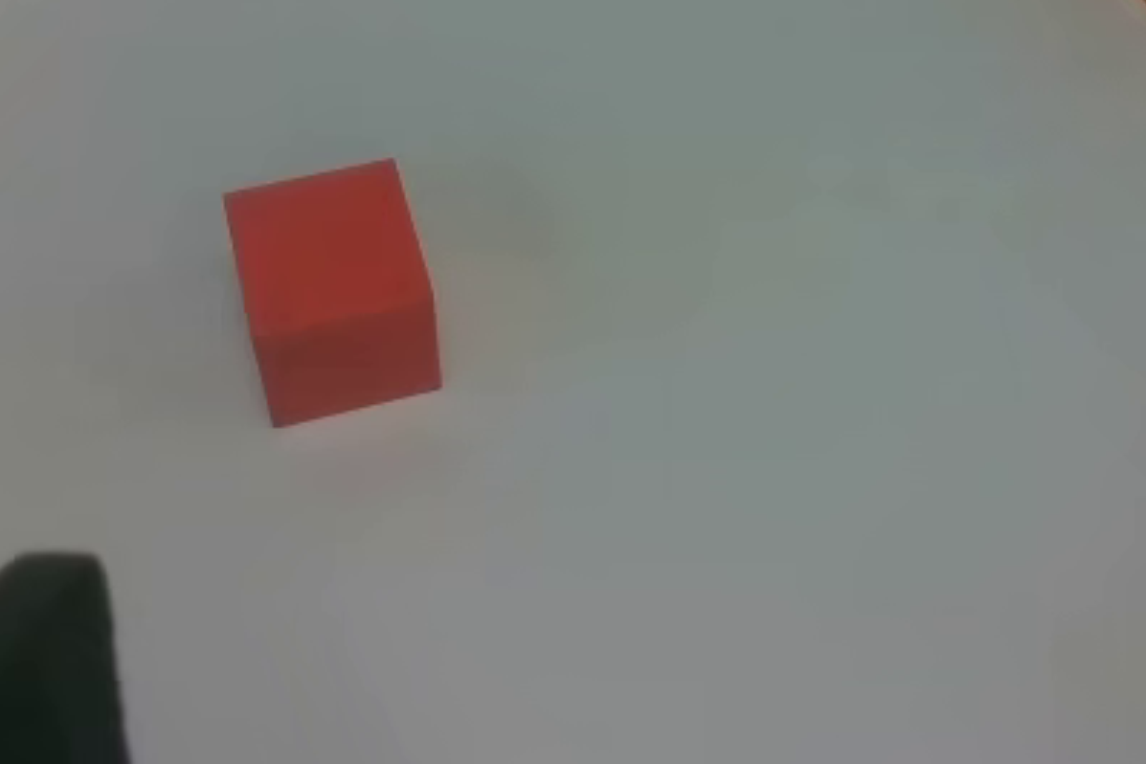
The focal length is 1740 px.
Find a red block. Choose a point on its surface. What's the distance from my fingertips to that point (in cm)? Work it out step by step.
Where the fingertips would meet: at (675, 610), depth: about 12.4 cm
Red block: at (328, 248), depth: about 38.6 cm
Forward = object depth - fingertip depth = 38.6 - 12.4 = 26.2 cm
Right of the fingertips: about -7.0 cm
Down from the fingertips: about -1.6 cm
Distance = sqrt(forward^2 + right^2 + down^2) = sqrt(26.2^2 + (-7.0)^2 + (-1.6)^2) = 27.2 cm
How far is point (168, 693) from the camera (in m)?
0.366
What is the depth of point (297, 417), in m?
0.402
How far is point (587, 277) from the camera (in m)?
0.432
